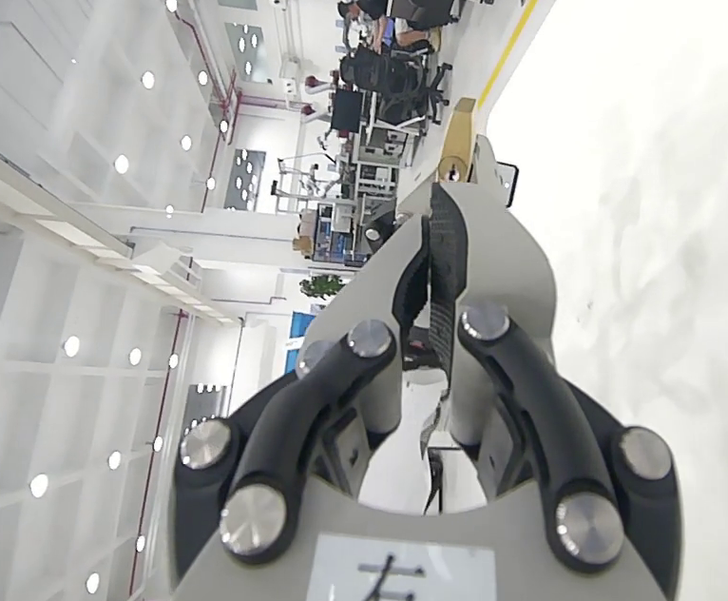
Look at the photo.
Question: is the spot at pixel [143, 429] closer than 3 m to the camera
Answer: no

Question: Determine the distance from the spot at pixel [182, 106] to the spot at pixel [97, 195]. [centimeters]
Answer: Estimated: 192.0 cm.

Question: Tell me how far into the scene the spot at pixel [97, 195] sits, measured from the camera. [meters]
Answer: I'd say 4.340 m.

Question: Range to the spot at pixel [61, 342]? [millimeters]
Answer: Somewhere near 4426 mm.

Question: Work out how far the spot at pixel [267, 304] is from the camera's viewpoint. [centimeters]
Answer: 647.3 cm.

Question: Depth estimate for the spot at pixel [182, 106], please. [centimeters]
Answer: That's 556.7 cm.

